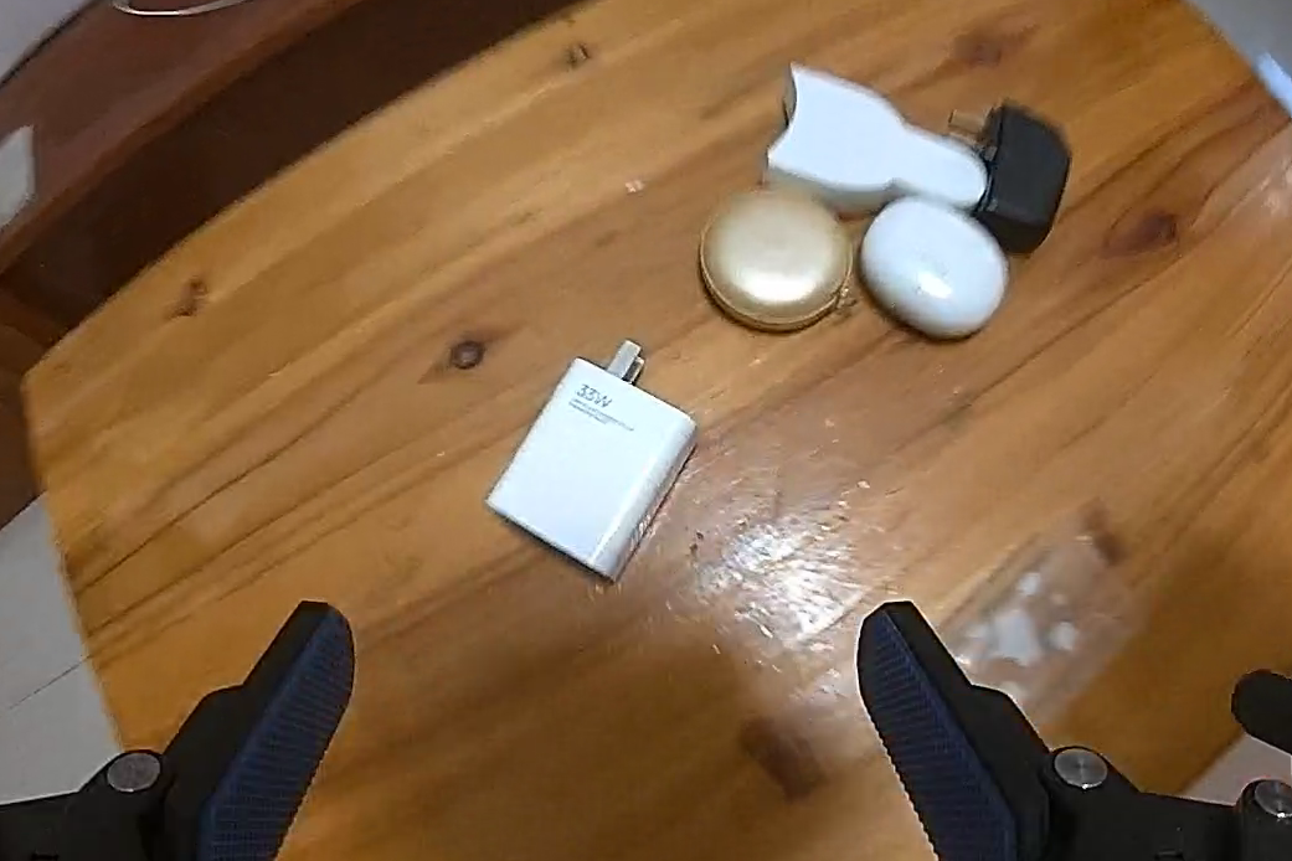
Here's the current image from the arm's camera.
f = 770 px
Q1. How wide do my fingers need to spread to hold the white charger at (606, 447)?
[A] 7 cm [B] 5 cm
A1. B

